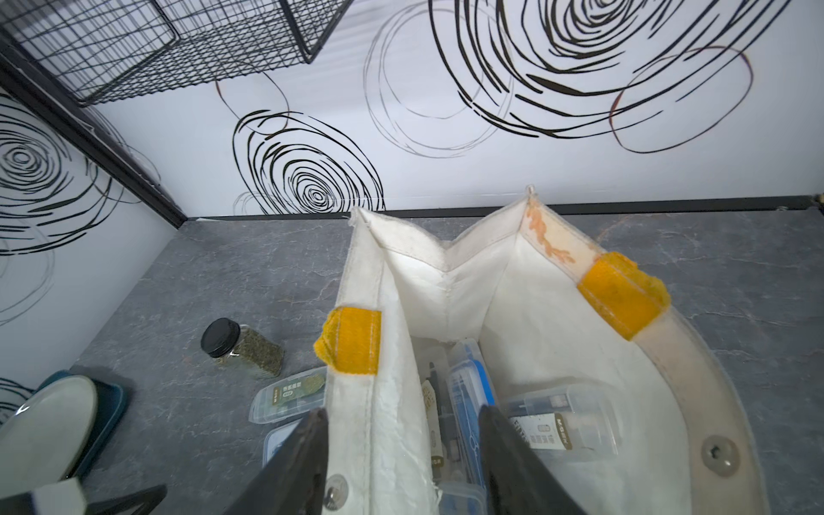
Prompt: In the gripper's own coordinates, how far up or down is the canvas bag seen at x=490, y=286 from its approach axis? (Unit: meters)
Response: down 0.057 m

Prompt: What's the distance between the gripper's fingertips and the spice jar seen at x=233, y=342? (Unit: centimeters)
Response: 32.3 cm

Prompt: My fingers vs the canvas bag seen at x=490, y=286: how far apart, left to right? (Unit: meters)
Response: right 0.080 m

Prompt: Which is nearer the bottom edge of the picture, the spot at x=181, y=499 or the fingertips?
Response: the spot at x=181, y=499

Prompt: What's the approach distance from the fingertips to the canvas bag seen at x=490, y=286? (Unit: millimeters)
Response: 169 mm

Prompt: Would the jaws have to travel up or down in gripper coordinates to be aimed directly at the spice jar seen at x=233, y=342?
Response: down

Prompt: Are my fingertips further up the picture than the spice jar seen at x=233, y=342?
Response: no

